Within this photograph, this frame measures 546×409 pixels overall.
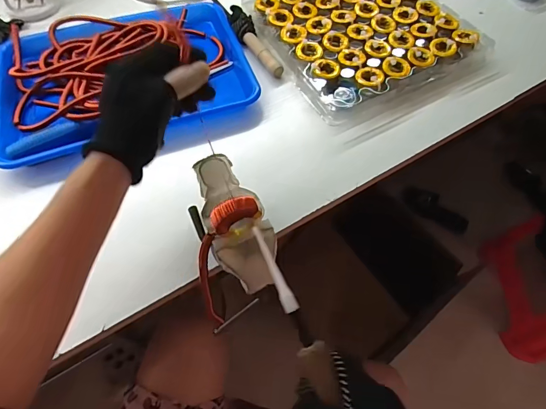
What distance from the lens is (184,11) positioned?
60.3cm

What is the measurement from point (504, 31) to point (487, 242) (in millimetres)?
698

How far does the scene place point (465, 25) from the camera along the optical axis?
0.546m

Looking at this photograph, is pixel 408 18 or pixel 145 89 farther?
pixel 408 18

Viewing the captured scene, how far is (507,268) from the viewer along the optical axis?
1.026m

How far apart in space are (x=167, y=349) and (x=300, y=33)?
0.474 meters

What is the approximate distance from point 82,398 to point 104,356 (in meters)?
0.092

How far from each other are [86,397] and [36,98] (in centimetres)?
73.7

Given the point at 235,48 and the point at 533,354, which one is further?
the point at 533,354

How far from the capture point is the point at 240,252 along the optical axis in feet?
1.088

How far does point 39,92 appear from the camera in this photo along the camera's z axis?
54.7cm

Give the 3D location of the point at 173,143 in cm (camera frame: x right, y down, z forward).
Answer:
(-12.8, -8.1, 49.7)

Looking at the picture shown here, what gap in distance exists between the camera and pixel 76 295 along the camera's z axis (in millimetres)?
324

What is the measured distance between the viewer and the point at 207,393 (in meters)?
0.497

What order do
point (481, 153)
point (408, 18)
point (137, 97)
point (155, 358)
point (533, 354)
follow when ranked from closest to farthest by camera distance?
point (137, 97)
point (155, 358)
point (408, 18)
point (533, 354)
point (481, 153)

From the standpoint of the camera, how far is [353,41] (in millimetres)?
541

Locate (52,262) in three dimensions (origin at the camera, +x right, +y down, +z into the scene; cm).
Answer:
(-15.9, 4.0, 29.4)

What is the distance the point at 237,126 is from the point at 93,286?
0.499 m

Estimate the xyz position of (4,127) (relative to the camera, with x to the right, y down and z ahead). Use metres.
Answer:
(-0.338, -0.101, 0.503)

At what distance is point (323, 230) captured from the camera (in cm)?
91.5

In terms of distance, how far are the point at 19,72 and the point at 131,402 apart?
45.7 cm

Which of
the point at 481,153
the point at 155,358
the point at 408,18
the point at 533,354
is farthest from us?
the point at 481,153

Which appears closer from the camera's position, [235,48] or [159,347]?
[159,347]
